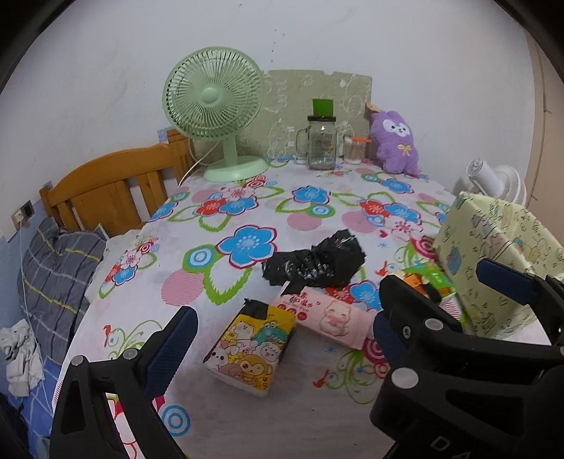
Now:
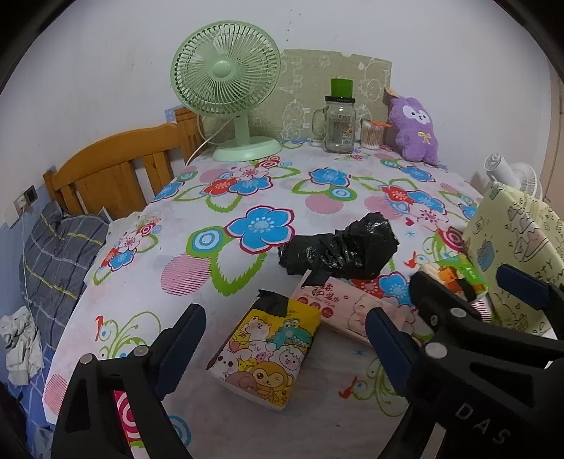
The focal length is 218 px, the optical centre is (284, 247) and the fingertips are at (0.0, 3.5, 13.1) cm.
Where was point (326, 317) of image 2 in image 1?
[301, 320]
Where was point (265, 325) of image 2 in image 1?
[249, 327]
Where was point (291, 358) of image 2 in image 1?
[270, 352]
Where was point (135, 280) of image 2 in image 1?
[138, 293]
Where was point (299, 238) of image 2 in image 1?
[279, 255]
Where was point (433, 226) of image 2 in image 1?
[406, 236]
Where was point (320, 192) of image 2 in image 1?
[301, 211]
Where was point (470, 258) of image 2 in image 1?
[441, 263]
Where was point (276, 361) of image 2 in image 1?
[258, 354]
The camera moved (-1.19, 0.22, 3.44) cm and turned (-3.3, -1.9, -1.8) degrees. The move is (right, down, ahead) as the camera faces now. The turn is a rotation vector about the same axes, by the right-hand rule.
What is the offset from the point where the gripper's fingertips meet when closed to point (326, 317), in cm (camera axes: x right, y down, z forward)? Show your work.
Same point in image 1: (301, 320)
Lens distortion: too large to triangulate
Depth by eye ≈ 15.4 cm
Right of the camera ≈ 3.1 cm
Down from the camera ≈ 5.2 cm
Offset = (right, down, depth) − fingertips = (3.1, 5.2, 15.4) − (0.0, 3.5, 13.1) = (3.1, 1.7, 2.3) cm
Would closing now pinch that exact spot? no
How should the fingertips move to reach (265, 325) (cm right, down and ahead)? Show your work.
Same point in image 1: (249, 327)
Lens distortion: too large to triangulate
Depth by eye ≈ 13.6 cm
Right of the camera ≈ -1.3 cm
Down from the camera ≈ 5.1 cm
Offset = (right, down, depth) − fingertips = (-1.3, 5.1, 13.6) − (0.0, 3.5, 13.1) = (-1.3, 1.6, 0.5) cm
Would closing now pinch that exact spot? maybe
